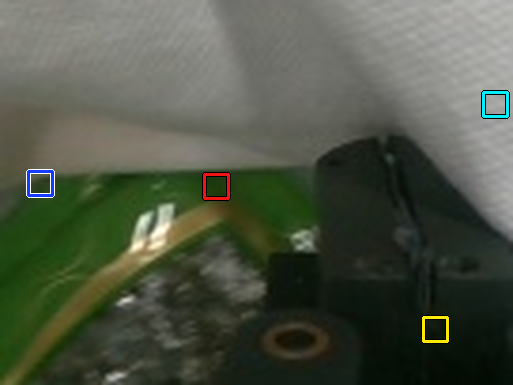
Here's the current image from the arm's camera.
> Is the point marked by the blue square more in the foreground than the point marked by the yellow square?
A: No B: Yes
A: No
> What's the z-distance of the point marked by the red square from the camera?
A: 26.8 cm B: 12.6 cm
B: 12.6 cm
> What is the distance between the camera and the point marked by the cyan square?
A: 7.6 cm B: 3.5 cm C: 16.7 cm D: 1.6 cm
A: 7.6 cm
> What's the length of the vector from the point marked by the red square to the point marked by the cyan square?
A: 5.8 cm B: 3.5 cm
A: 5.8 cm
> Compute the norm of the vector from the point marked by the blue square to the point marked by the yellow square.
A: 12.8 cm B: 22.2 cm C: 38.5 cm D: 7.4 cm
D: 7.4 cm
